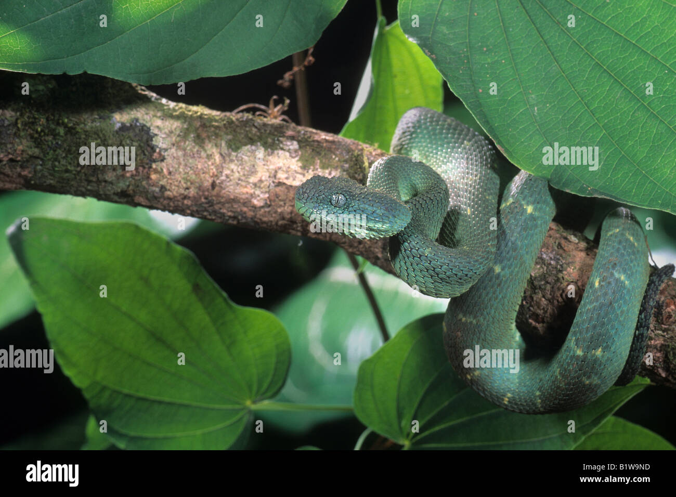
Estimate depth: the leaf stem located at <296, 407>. 193 mm from the camera.
